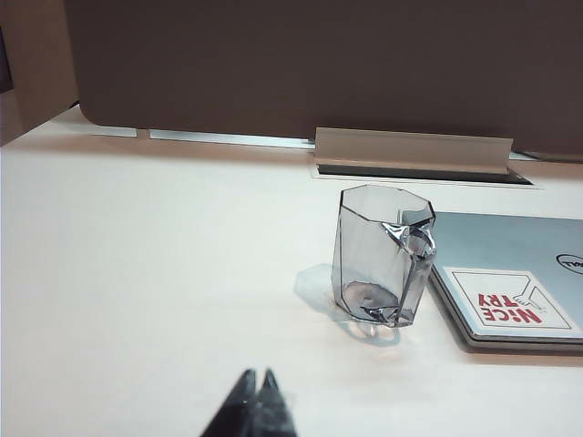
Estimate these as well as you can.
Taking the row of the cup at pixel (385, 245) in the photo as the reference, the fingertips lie below it.
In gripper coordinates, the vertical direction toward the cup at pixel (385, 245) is down.
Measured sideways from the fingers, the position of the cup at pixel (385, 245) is 7cm right.
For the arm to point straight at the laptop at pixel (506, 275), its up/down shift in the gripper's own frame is 17cm down.
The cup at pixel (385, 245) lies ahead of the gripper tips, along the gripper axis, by 20cm.
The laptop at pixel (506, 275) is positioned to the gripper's right.
